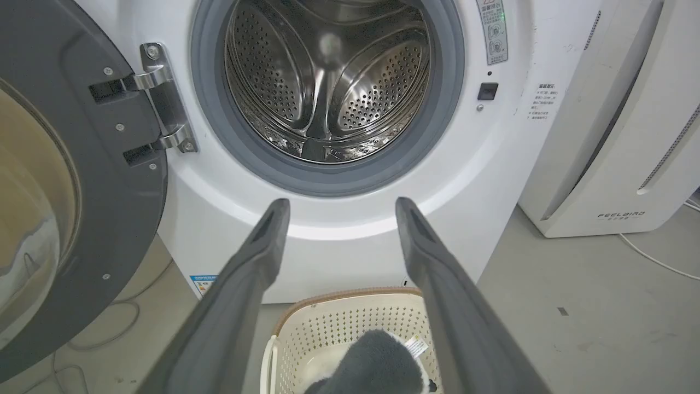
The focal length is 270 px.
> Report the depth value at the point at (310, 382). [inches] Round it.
about 20 in
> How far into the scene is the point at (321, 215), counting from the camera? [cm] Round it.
about 47 cm
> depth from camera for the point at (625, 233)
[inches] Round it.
about 31 in
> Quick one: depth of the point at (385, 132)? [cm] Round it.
about 46 cm
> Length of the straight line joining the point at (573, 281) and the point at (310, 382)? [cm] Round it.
about 70 cm
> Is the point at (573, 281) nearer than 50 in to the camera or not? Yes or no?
yes
